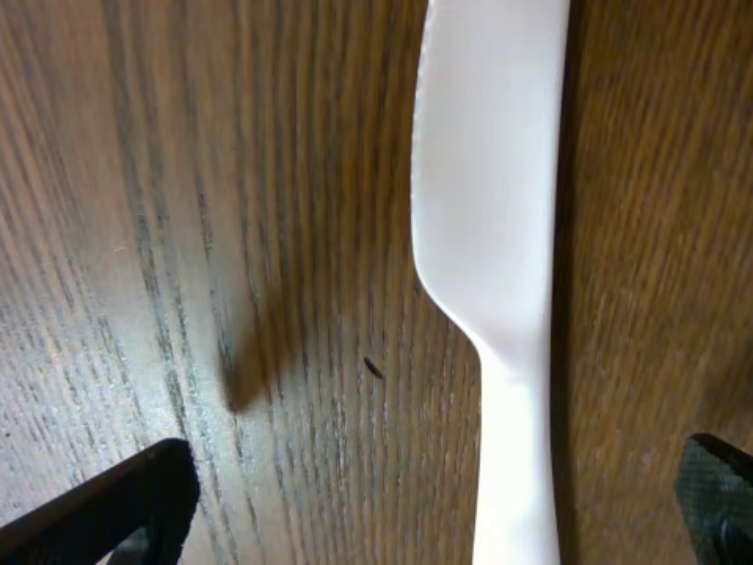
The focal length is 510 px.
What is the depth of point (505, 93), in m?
0.07
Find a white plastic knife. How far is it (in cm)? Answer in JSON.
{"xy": [493, 41], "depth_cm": 7.1}
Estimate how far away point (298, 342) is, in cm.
9.6
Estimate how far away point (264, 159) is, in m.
0.08
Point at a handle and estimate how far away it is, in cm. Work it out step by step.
Position in the image: (513, 524)
Opposite edges: (480, 458), (549, 458)
Apparent size = 549 - 480 = 69 px
Physical size ≈ 1.4 cm
Distance from the camera = focal length × physical size / apparent size = 510 × 1.4 / 69 = 10.3 cm
